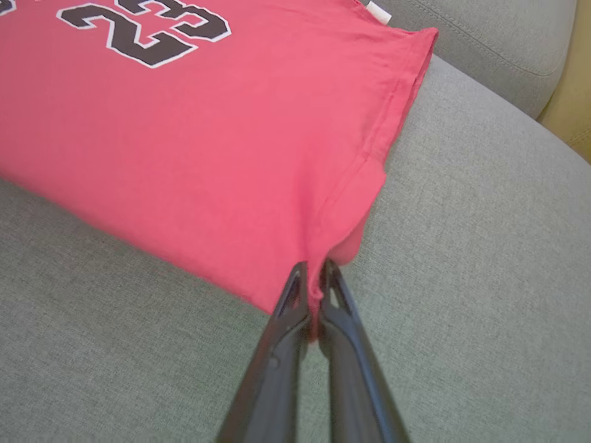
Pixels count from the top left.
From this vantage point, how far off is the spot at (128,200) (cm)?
15.8 centimeters

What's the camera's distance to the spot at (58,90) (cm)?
17.8 centimeters

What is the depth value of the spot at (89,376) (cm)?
15.4 centimeters

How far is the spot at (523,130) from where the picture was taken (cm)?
29.8 centimeters

